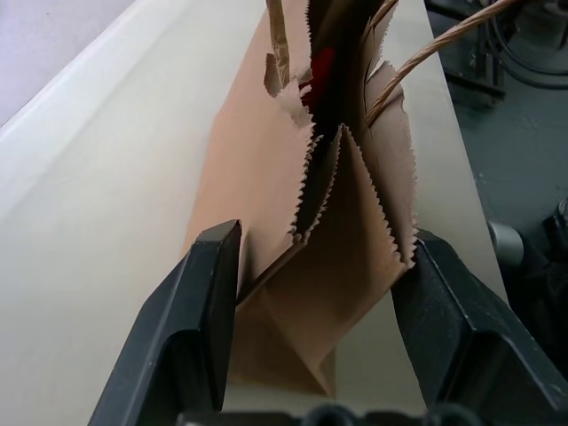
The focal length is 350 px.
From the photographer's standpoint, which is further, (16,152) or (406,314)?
(16,152)

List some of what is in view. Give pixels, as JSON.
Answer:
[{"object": "chili toy", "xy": [319, 69]}]

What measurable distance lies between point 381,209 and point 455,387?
36mm

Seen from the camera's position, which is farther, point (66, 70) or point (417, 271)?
point (66, 70)

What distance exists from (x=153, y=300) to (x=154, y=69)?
31.8 cm

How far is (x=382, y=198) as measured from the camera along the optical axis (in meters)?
0.075

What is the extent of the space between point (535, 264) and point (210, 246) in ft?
1.541

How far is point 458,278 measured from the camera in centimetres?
6.7

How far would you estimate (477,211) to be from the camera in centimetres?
26.8

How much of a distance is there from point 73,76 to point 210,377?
0.333m

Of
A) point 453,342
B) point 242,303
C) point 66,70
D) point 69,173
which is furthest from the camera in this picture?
point 66,70

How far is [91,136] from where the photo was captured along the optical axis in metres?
0.264

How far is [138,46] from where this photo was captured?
34.9cm

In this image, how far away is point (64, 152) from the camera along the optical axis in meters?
0.251

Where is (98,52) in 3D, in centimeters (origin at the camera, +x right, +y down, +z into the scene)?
(-17.7, -15.7, 33.3)

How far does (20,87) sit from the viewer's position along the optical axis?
288mm

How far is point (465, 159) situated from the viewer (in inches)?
12.01

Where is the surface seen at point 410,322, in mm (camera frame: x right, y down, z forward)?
(27, 23, 75)
